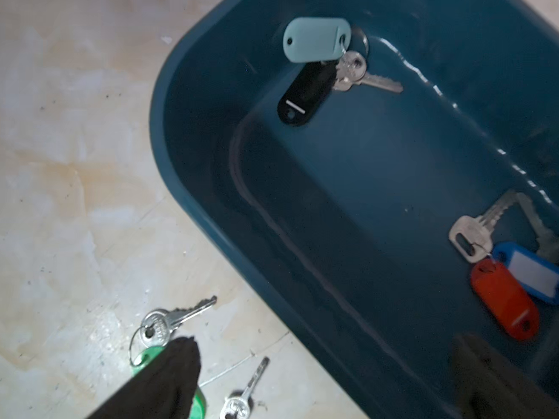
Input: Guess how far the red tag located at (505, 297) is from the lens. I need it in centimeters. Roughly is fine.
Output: about 15cm
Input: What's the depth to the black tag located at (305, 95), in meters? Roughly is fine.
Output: about 0.17m
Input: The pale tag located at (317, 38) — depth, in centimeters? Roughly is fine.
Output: about 16cm
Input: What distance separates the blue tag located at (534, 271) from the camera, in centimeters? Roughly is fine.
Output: about 15cm
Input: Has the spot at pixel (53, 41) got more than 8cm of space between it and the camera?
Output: yes
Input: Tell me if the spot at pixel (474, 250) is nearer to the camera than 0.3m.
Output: yes
